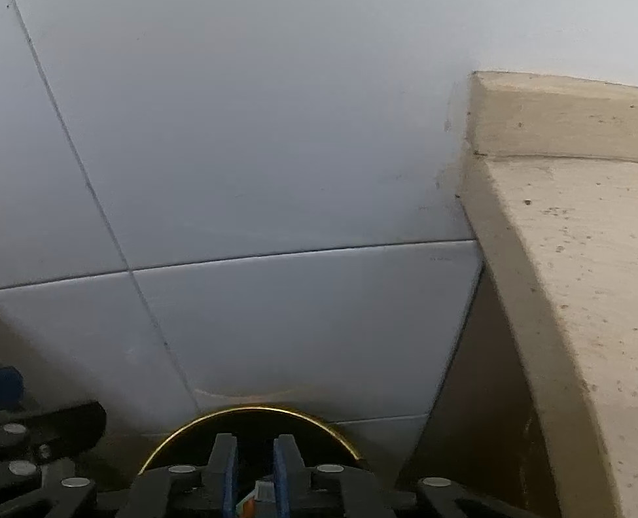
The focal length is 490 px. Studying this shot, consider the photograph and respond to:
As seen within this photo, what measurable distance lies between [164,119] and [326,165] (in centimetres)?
8.5

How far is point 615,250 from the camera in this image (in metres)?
0.188

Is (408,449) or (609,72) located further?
(408,449)

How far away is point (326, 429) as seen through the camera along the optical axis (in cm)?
40.4

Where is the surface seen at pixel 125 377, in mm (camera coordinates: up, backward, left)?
(-97, -380, 162)

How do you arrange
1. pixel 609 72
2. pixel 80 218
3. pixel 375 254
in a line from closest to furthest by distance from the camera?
pixel 609 72
pixel 80 218
pixel 375 254

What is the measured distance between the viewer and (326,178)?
0.846 feet

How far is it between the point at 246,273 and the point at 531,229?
0.176 metres

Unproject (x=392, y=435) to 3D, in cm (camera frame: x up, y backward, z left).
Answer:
(-18.6, -49.8, -8.2)

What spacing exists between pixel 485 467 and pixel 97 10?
0.346 metres

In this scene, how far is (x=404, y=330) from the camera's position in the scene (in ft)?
1.179

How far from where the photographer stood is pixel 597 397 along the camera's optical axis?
0.142m

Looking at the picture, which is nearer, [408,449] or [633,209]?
[633,209]

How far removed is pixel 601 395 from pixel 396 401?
0.310 m

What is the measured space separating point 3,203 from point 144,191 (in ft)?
0.287

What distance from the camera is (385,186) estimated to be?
26.4 centimetres

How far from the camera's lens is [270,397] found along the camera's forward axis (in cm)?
42.3

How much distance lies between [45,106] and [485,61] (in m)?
0.210

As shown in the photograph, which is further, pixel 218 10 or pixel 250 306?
pixel 250 306

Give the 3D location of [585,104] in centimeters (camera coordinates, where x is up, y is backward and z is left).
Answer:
(8.1, -21.2, -13.4)

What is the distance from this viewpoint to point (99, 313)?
320mm

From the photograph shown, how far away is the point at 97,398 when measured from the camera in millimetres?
403

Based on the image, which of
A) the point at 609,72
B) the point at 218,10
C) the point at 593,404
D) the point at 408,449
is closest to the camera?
the point at 593,404
